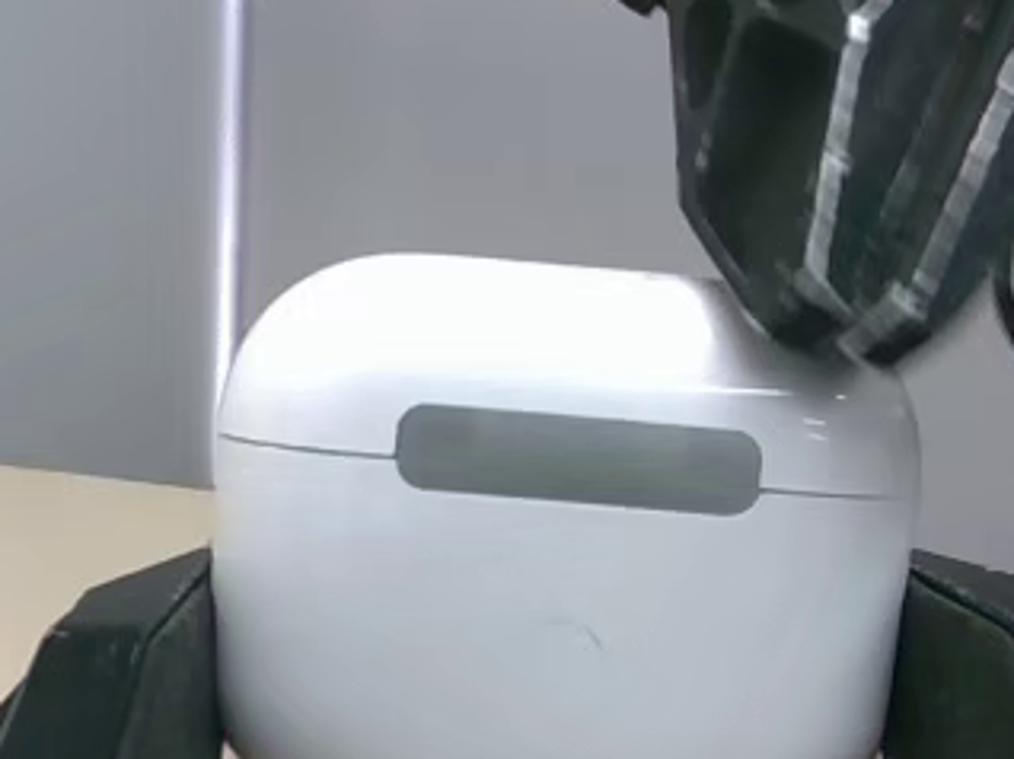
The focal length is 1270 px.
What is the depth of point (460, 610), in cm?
8.9
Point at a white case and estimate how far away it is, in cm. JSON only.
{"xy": [565, 540], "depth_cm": 8.8}
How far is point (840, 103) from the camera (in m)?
0.072
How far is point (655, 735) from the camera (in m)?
0.089
